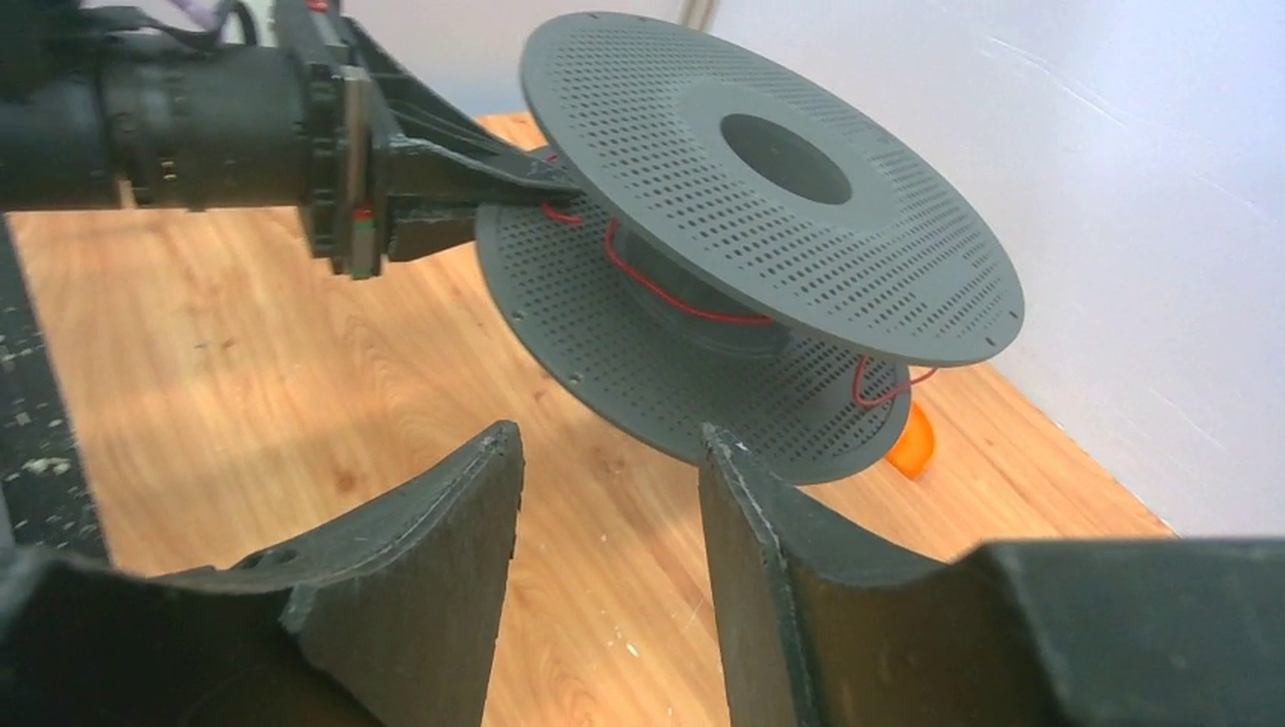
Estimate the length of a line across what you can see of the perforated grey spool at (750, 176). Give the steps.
Physical size ≈ 18.5 cm
Endpoints: (528, 41), (1014, 337)
Apparent size = √((1014 − 528)² + (337 − 41)²) = 569 px
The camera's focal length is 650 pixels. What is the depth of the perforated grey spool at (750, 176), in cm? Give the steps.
Distance = focal length × physical size ÷ apparent size = 650 × 18.5 ÷ 569 = 21.1 cm
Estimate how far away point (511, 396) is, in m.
0.467
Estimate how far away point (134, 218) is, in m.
0.469
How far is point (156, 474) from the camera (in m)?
0.362
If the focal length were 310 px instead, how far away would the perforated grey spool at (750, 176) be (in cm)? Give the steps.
Distance = focal length × physical size ÷ apparent size = 310 × 18.5 ÷ 569 = 10.1 cm
